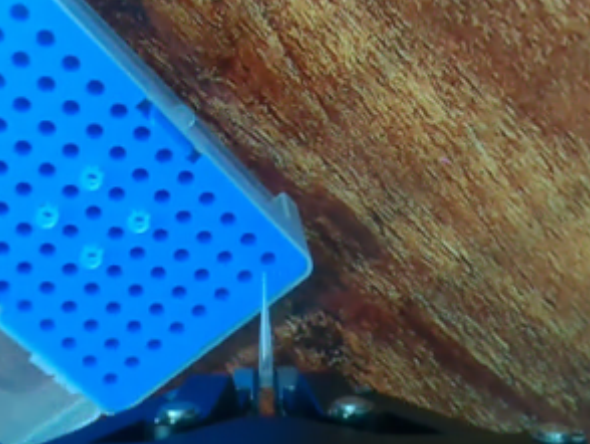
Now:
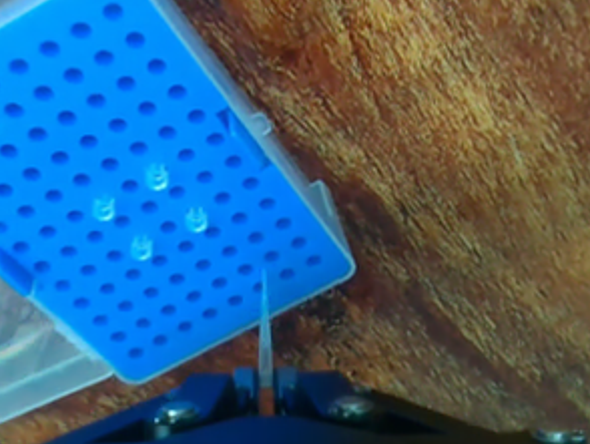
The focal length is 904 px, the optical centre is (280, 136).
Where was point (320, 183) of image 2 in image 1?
[283, 196]
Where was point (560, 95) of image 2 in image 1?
[507, 76]
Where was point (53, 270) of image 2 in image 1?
[13, 289]
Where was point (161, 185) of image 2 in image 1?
[98, 187]
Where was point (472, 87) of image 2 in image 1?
[414, 77]
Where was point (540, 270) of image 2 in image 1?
[540, 275]
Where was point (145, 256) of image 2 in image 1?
[97, 265]
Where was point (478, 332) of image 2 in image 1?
[491, 354]
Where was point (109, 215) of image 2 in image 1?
[54, 224]
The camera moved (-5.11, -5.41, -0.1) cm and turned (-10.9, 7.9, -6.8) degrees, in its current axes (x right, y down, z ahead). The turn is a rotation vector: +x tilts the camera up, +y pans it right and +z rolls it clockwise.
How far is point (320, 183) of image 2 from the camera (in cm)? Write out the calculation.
Match in image 1: (283, 196)
Lens distortion: small
Corrected for the turn = (283, 196) rotated by (10.9, -7.9, 6.8) degrees = (160, 16)
Shift in y = 16 - 183 = -167 px
Pixels from centre = 16 - 136 = -120 px
Depth = (focal length × move down - pixels from centre × move ahead) / shift = (904 × (-5.41) - (-120) × (-0.1)) / (-167) = (-4890.64 - 12) / (-167) = -4902.64 / (-167) = 29.4 cm
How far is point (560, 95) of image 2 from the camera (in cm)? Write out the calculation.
Match in image 1: (507, 76)
Lens distortion: small
Corrected for the turn = (507, 76) rotated by (10.9, -7.9, 6.8) degrees = (398, -77)
Shift in y = -77 - 95 = -172 px
Pixels from centre = -77 - 136 = -213 px
Depth = (focal length × move down - pixels from centre × move ahead) / shift = (904 × (-5.41) - (-213) × (-0.1)) / (-172) = (-4890.64 - 21.3) / (-172) = -4911.94 / (-172) = 28.6 cm
